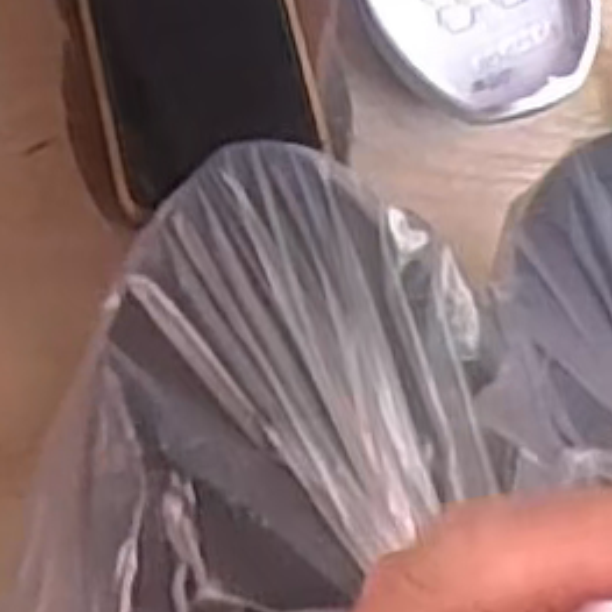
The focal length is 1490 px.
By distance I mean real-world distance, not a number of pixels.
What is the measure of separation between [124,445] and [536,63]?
1.048 ft

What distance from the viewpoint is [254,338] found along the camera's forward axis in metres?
0.327

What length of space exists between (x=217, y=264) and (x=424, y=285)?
47 millimetres

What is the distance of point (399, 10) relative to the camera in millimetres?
615

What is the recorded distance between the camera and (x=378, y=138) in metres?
0.609

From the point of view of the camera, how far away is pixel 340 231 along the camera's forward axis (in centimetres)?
34.1

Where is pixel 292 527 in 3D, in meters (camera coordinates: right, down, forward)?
(-0.003, 0.045, 0.307)

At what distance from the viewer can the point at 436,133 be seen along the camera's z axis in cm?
60.8

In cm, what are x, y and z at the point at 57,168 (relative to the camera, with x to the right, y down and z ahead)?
(-10.0, -5.6, 61.6)

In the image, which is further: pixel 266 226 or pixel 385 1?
pixel 385 1

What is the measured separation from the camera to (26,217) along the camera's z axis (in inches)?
23.98

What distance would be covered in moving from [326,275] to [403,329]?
2.2 cm

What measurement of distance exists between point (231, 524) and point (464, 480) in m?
0.049

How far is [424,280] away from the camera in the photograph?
333mm

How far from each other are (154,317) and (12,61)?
1.047 feet

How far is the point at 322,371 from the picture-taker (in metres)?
0.318

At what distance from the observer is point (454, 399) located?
0.313 meters

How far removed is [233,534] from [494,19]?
0.351 metres

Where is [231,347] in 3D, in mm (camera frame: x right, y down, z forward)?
(-16, 9, 328)
